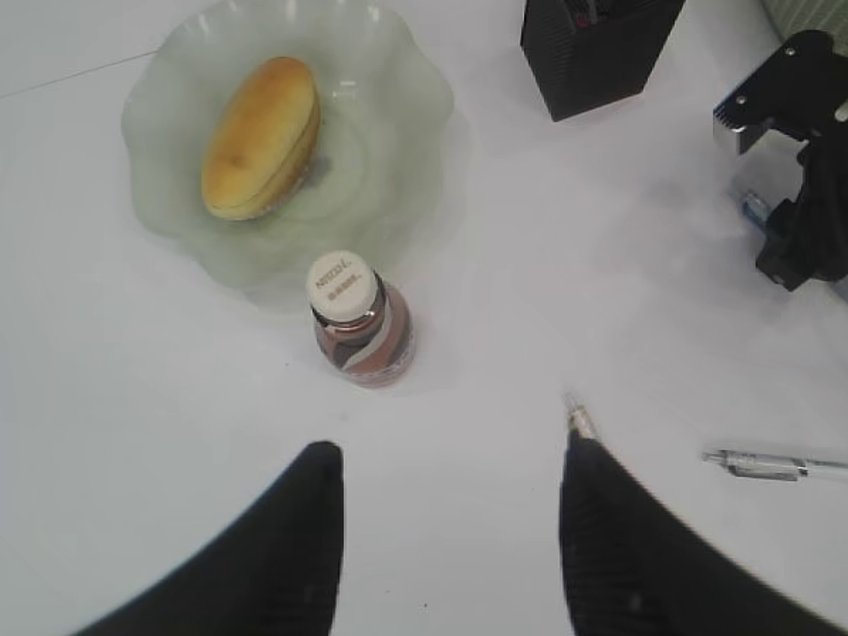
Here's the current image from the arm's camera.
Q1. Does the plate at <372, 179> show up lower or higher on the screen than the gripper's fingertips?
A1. higher

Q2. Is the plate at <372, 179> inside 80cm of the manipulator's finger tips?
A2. yes

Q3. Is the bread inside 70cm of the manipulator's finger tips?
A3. yes

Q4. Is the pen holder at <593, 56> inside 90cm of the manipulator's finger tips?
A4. yes

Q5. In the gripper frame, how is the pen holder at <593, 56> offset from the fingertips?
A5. right: 9.2cm / up: 6.1cm / forward: 37.7cm

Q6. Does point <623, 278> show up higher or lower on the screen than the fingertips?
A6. higher

